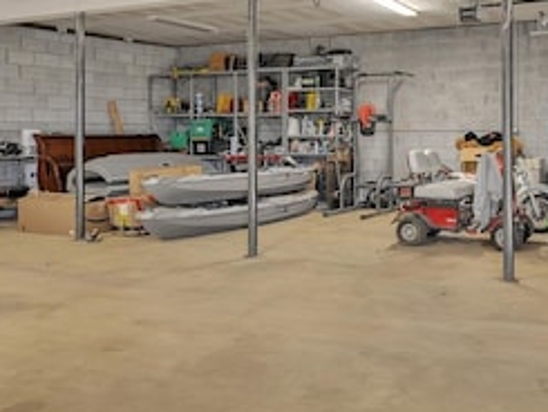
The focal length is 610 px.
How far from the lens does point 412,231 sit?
6.63 m

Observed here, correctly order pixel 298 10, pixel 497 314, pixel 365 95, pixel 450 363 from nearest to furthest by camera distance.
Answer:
pixel 450 363, pixel 497 314, pixel 298 10, pixel 365 95

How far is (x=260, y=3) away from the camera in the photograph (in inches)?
307

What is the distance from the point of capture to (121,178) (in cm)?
930

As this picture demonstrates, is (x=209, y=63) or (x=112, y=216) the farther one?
(x=209, y=63)

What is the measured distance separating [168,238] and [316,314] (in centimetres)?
387

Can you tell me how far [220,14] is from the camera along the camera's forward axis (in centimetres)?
872

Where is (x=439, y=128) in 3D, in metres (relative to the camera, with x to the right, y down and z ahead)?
(2.63, -1.22, 9.28)

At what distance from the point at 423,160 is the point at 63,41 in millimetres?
5991

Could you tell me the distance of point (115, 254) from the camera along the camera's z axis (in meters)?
7.01

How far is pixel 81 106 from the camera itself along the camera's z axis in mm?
8099

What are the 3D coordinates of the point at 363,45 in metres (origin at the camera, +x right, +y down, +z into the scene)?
(1.50, -2.68, 9.86)

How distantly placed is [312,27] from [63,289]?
574 cm

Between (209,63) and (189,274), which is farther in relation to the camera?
(209,63)

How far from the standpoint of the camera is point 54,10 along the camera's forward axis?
795 cm

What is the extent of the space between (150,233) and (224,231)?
2.85 ft

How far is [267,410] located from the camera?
2.92 meters

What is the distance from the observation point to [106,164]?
9.27 metres

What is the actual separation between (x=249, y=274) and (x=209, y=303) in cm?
94

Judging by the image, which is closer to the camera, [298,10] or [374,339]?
[374,339]

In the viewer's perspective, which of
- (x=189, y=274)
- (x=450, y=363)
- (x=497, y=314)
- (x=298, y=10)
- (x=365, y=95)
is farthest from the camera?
(x=365, y=95)

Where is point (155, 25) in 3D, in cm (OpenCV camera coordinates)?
(-176, -283, 981)

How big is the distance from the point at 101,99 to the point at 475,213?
23.3 ft
